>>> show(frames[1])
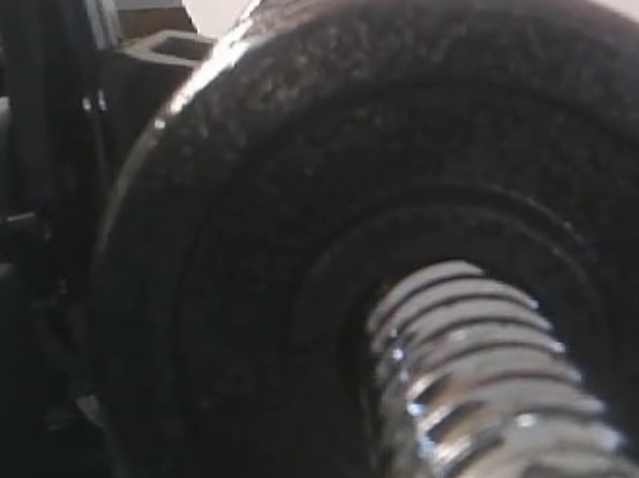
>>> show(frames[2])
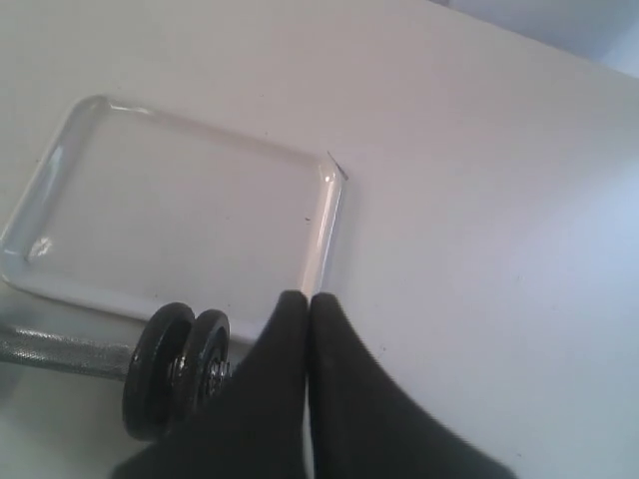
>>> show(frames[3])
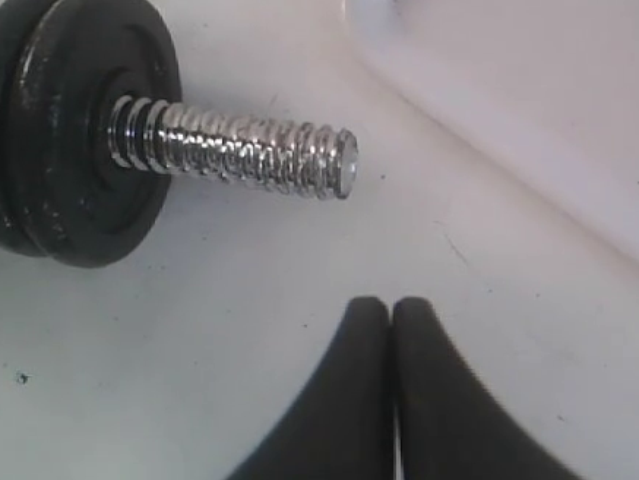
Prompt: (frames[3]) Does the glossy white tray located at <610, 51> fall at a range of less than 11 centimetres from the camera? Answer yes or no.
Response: No.

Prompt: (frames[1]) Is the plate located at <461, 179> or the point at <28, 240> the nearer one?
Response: The nearer one is the plate located at <461, 179>.

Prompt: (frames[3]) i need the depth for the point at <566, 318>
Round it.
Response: 23 centimetres from the camera.

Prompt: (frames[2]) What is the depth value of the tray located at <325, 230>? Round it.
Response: Estimated at 51 centimetres.

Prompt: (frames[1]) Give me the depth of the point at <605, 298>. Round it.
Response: Roughly 10 centimetres from the viewpoint.

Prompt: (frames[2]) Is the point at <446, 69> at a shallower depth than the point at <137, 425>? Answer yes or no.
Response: No.

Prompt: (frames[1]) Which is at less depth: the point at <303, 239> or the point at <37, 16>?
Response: It's the point at <303, 239>.

